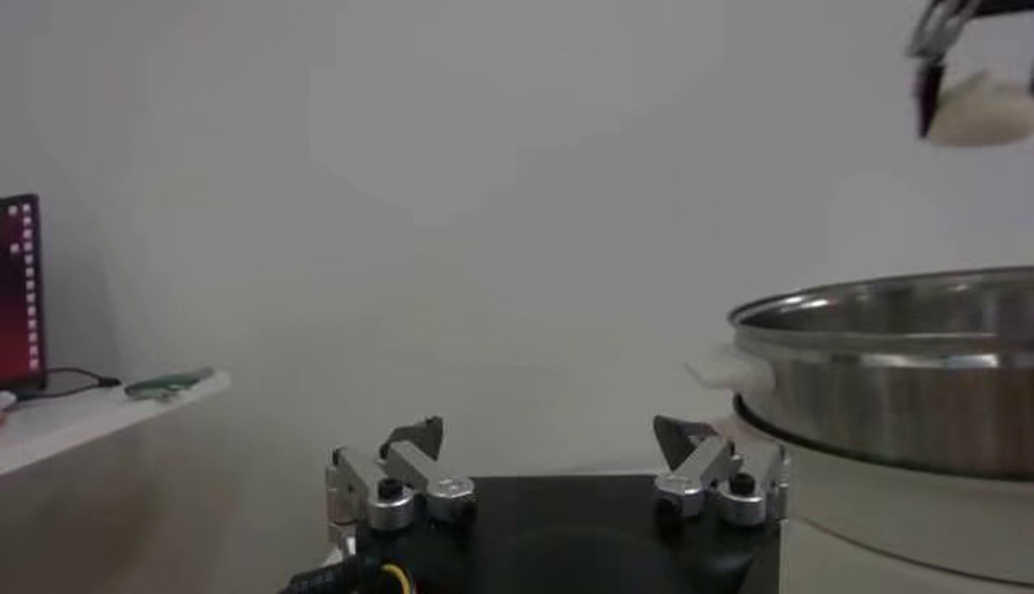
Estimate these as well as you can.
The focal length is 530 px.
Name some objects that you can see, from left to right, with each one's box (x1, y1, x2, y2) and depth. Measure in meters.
- black laptop: [0, 195, 47, 389], 0.665 m
- stainless steel steamer pot: [695, 268, 1034, 481], 0.261 m

